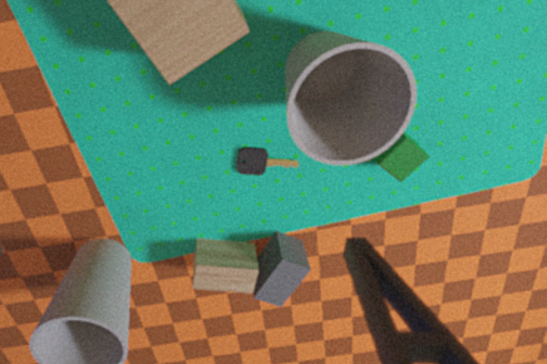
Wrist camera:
Looking at this frame, should the TCP go left to align with the block at (402, 157)? Write 1 for yes and 0 for no.
0

Am I, at my fingertips, closer than 4 inches to point (107, 54)? Write 1 for yes and 0 for no.
0

Measure the sideways offset of the cup at (90, 300) from the jaws. No need to be exact. Write numbers in words.
Left three inches.

Left or right of the claw is the block at (280, 269)?
Right.

